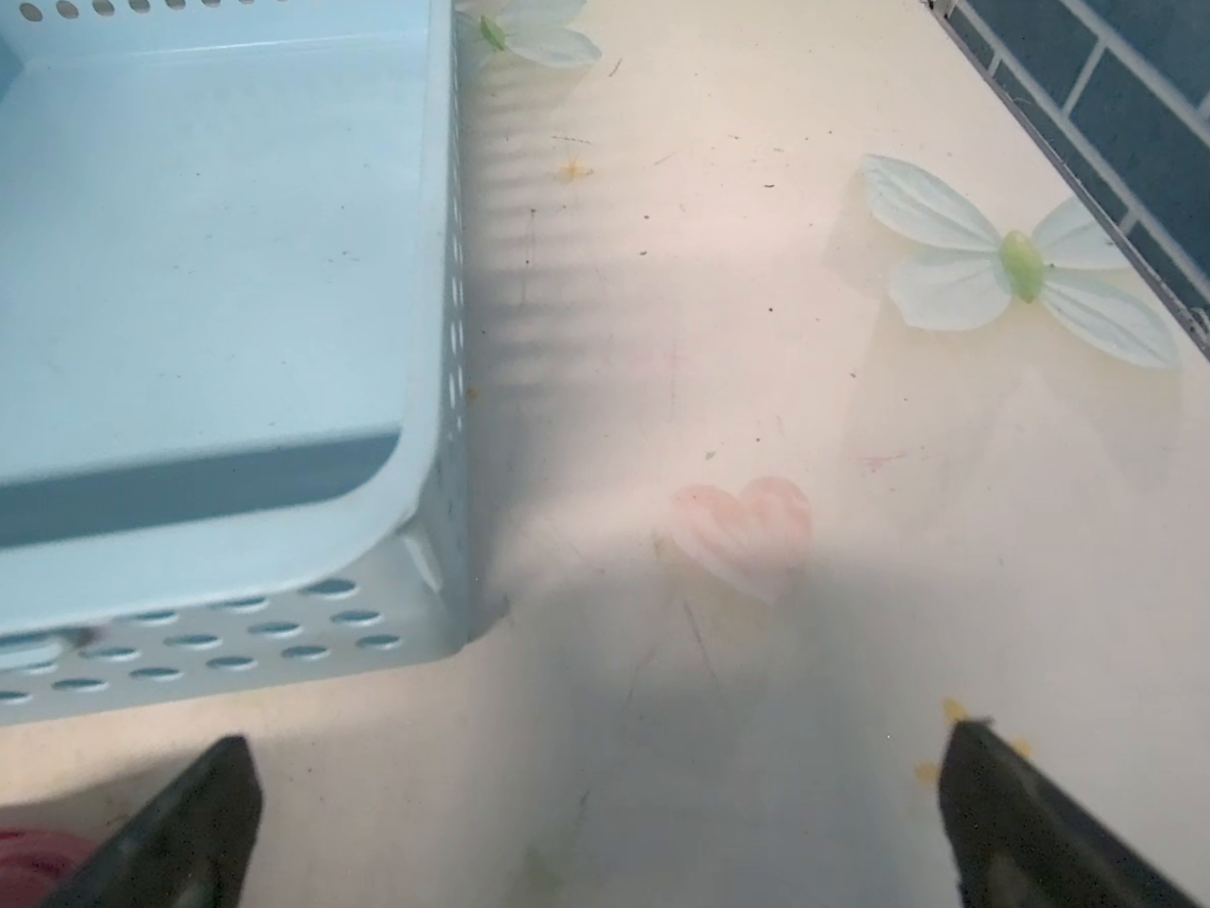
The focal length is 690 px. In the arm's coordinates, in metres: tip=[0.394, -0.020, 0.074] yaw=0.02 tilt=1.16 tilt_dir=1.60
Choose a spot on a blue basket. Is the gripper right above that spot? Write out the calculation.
Blue basket: at (30, 266)
Spot straight below the gripper: (587, 830)
Error right in the image ≈ -0.190 m
Error up in the image ≈ 0.150 m
Image right, in the arm's axes = (cos(yaw), sin(yaw)) = (cos(0.02), sin(0.02)) = (1.000, 0.020)
Image up, in the arm's axes = (-sin(yaw), cos(yaw)) = (-0.020, 1.000)
Move = error right × image right + error up × image up = -0.190 × (1.000, 0.020) + 0.150 × (-0.020, 1.000) = (-0.193, 0.146) m
New position = tip + move = (0.394, -0.020) + (-0.193, 0.146) = (0.201, 0.126) m
Length of the move = √((-0.193)² + 0.146²) = 0.242 m
Lined up (within 0.02 m)? 0.242 ≥ 0.02, so no
